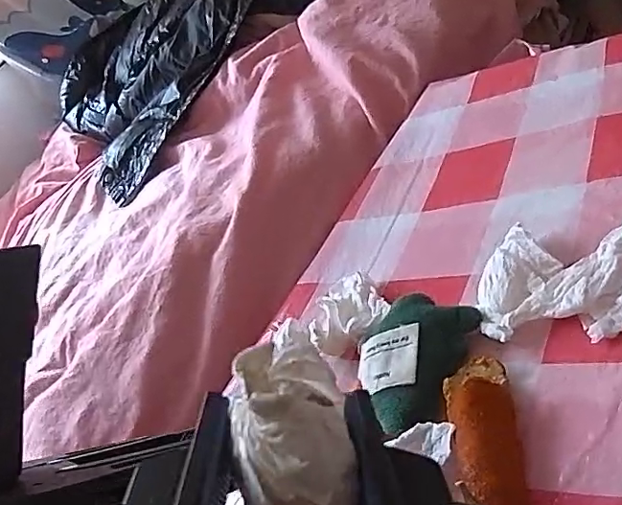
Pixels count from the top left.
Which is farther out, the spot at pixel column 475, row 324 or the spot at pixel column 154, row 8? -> The spot at pixel column 154, row 8.
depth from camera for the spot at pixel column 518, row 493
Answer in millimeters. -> Approximately 182 mm.
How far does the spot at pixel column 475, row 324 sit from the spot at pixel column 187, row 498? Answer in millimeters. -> Approximately 192 mm.
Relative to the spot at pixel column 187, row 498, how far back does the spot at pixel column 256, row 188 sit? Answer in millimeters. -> Approximately 364 mm.
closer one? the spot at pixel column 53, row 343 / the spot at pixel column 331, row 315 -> The spot at pixel column 331, row 315.
